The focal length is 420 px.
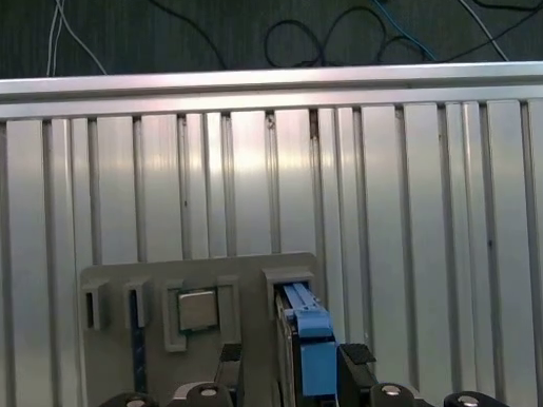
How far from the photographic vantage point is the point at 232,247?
379 mm

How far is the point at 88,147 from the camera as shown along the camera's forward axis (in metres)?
0.372

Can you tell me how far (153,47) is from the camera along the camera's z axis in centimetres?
120.1

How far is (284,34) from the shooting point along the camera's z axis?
48.15 inches

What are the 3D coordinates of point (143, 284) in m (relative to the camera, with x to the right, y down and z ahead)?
(-0.106, 0.067, 0.346)

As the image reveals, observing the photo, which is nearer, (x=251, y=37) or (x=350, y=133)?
(x=350, y=133)

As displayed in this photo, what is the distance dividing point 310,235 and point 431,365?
163 millimetres

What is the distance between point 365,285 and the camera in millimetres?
384

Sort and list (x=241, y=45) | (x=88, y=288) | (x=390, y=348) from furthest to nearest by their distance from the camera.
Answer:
(x=241, y=45)
(x=390, y=348)
(x=88, y=288)

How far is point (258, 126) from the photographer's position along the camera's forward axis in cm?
38.0

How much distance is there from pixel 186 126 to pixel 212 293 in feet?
0.496

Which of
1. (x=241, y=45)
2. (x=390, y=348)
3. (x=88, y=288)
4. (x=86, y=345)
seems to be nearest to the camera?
(x=88, y=288)

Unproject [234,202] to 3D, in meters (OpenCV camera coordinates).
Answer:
(-0.033, -0.001, 0.378)

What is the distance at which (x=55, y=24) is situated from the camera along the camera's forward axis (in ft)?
3.919

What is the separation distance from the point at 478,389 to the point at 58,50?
1.298 m

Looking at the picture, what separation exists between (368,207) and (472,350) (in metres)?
0.164

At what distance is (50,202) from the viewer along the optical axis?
37.2cm

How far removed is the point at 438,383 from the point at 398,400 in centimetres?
32.0

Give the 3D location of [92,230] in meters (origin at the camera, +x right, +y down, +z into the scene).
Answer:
(-0.160, 0.024, 0.371)

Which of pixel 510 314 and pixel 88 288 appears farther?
pixel 510 314

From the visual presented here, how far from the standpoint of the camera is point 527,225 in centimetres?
39.4

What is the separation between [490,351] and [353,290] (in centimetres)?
14.0

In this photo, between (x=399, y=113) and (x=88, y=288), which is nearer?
(x=88, y=288)
